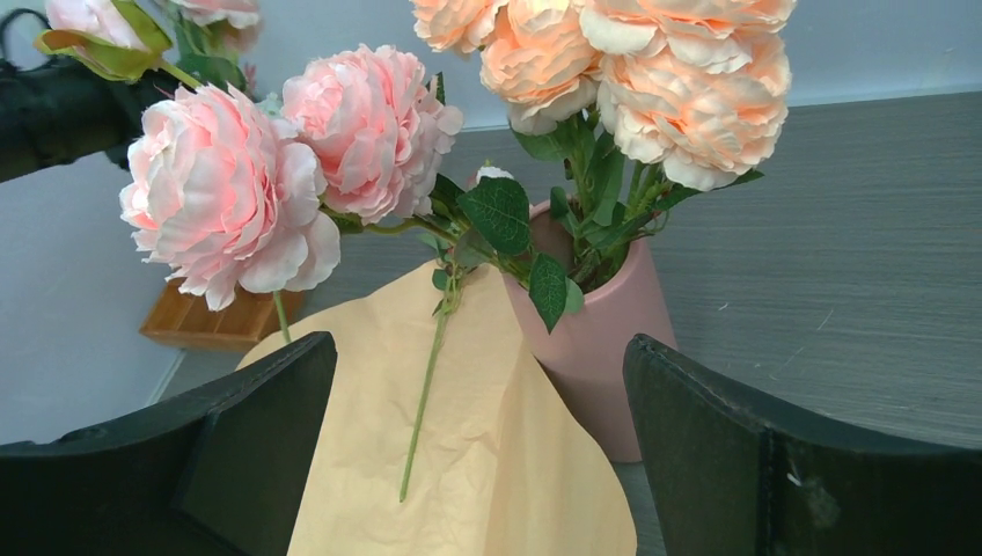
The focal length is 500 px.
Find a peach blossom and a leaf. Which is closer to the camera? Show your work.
Peach blossom: pixel (694, 121), depth ≈ 18.6 cm
Leaf: pixel (496, 202), depth ≈ 23.6 cm
Comparison: 18.6 < 23.6
Answer: peach blossom
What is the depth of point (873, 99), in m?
0.614
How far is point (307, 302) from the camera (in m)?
0.759
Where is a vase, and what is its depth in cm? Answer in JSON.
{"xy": [578, 352], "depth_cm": 31.4}
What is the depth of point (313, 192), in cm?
16.4
